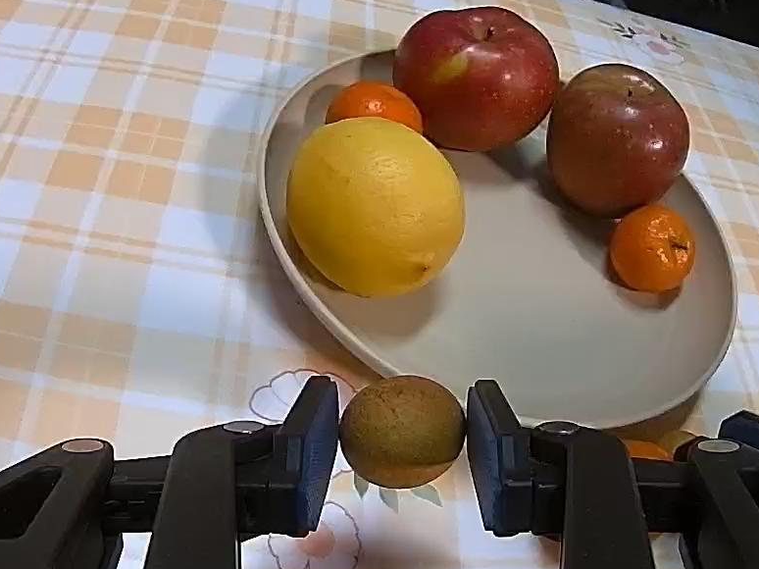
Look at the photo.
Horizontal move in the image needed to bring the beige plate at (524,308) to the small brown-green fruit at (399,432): left.
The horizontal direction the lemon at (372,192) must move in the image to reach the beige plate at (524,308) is right.
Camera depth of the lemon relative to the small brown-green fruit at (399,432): farther.
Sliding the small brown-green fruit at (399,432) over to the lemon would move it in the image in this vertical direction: up.
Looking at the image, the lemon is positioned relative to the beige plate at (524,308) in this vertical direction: up.
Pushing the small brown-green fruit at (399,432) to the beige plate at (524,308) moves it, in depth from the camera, farther
